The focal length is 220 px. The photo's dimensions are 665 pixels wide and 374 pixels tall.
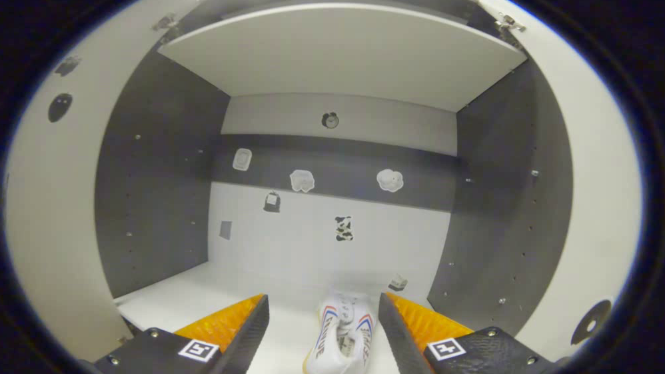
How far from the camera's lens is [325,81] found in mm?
375

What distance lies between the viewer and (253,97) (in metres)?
0.434

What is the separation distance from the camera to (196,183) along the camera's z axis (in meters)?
0.385

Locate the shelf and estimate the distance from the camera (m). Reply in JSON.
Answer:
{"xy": [340, 54], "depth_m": 0.275}

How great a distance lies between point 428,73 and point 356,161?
235mm

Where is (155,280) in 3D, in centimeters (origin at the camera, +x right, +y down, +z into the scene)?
(-32.4, 18.2, 25.3)

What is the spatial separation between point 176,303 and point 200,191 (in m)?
0.269

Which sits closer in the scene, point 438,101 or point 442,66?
point 442,66

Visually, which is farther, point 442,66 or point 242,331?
point 442,66

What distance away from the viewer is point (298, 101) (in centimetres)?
42.6

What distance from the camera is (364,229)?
40.6cm

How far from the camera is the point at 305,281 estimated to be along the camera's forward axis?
40.7cm

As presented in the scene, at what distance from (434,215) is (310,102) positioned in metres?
0.368

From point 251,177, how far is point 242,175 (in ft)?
0.076

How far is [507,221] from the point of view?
190 millimetres

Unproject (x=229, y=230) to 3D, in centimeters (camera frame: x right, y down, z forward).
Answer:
(-22.7, 10.4, 42.3)

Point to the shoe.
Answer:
[341, 347]

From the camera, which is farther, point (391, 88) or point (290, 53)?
point (391, 88)

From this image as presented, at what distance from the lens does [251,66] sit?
31.2cm
